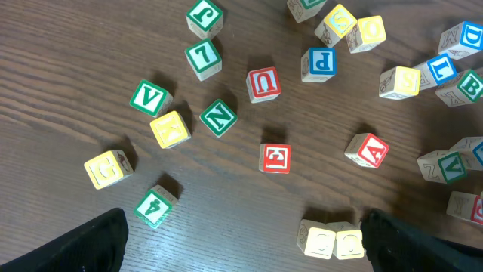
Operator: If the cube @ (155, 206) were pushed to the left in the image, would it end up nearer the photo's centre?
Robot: no
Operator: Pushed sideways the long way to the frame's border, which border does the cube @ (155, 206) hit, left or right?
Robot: right
